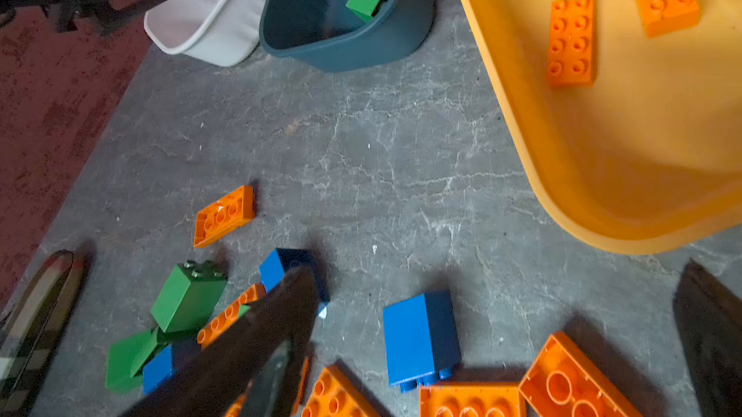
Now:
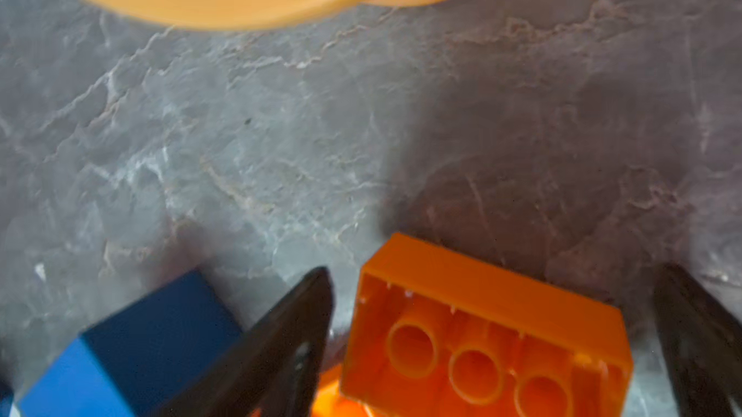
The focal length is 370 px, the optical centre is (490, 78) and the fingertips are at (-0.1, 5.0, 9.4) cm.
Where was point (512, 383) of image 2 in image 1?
out of view
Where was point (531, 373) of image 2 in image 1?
out of view
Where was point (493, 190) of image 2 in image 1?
[615, 336]
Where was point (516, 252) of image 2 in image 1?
[617, 375]
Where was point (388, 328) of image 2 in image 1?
[551, 371]
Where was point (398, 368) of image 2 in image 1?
[549, 393]
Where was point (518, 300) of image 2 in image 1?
[615, 395]
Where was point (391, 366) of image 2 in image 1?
[546, 391]
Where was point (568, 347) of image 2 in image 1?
out of view
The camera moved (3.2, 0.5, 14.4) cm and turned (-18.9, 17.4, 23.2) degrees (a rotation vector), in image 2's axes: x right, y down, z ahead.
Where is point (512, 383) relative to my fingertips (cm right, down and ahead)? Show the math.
In image 1: out of view, so can't triangulate
Depth ≈ 8.5 cm
Right of the camera ≈ 0.5 cm
Down from the camera ≈ 6.6 cm
Offset = (right, down, depth) - fingertips = (0.5, 6.6, 8.5) - (-0.1, 5.0, 9.4) = (0.6, 1.6, -0.9) cm
If I closed now, would that point be between the fingertips? yes
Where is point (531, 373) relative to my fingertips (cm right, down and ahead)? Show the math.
In image 1: out of view, so can't triangulate
Depth ≈ 8.2 cm
Right of the camera ≈ 0.9 cm
Down from the camera ≈ 6.1 cm
Offset = (right, down, depth) - fingertips = (0.9, 6.1, 8.2) - (-0.1, 5.0, 9.4) = (1.0, 1.1, -1.2) cm
If I closed now, would that point be between the fingertips? yes
